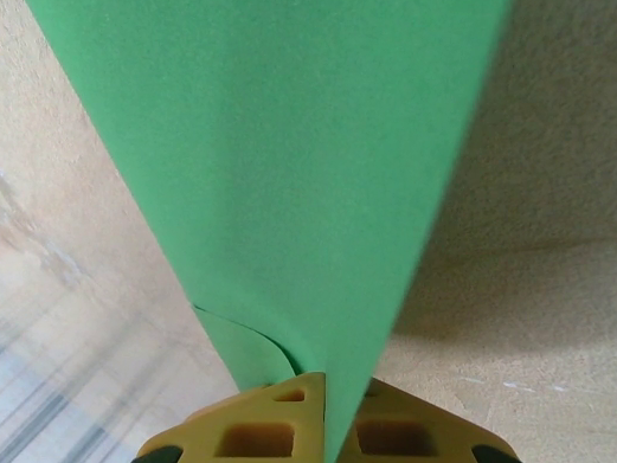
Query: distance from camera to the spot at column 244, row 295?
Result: Roughly 12.4 centimeters.
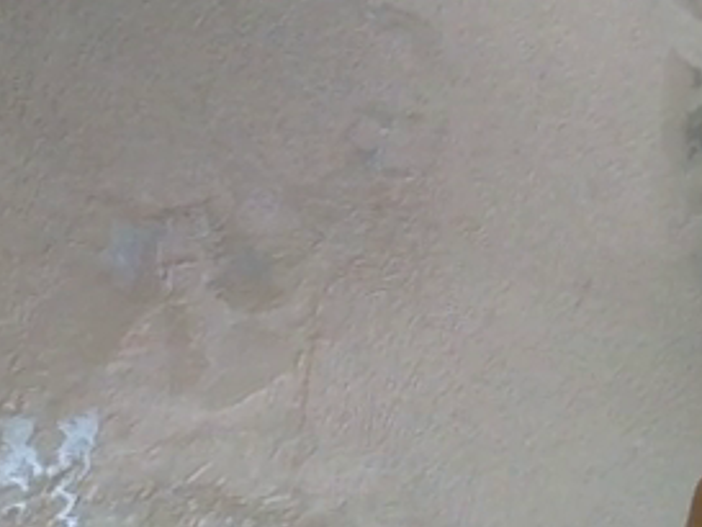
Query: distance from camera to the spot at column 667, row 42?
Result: Roughly 20.5 centimeters.
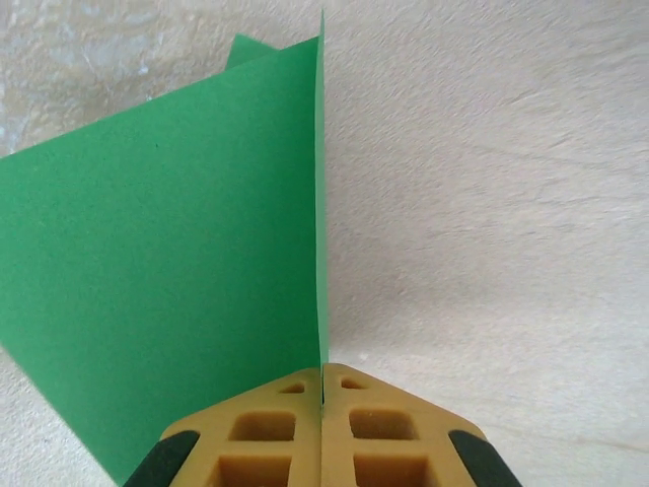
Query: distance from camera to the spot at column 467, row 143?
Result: Roughly 11.0 centimeters.
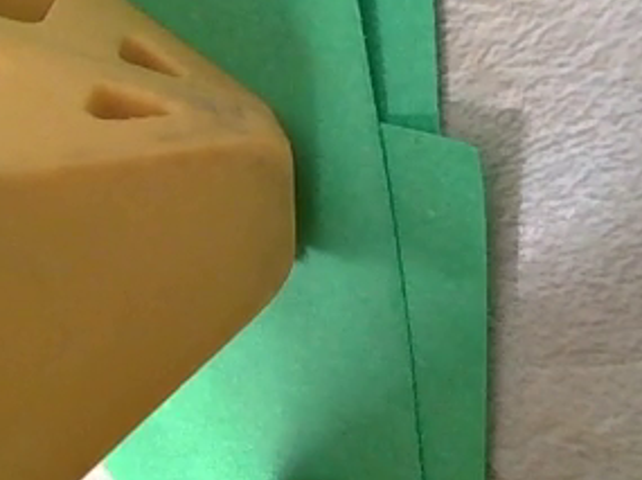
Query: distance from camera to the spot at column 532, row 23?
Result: Roughly 5.9 centimeters.
